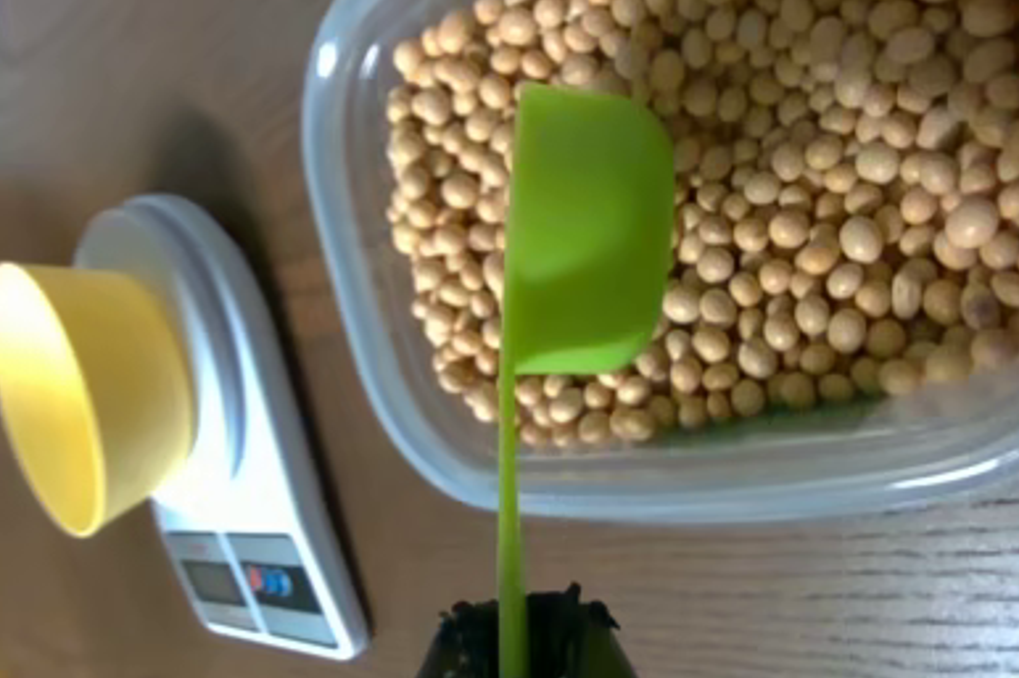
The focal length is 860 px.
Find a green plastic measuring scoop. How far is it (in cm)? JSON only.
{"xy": [590, 228], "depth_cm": 12.9}
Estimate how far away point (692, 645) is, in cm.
24.7
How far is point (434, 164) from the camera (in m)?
0.190
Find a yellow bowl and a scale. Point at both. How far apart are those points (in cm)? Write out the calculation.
Yellow bowl: pixel (77, 333), depth: about 32.0 cm
Scale: pixel (236, 505), depth: about 38.8 cm
Offset in the image plane: about 8.4 cm
Depth offset = 38.8 - 32.0 = 6.8 cm
Straight-line distance = sqrt(offset in the image plane^2 + depth offset^2) = sqrt(8.4^2 + 6.8^2) = 10.8 cm
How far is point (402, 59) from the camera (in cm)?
18.5
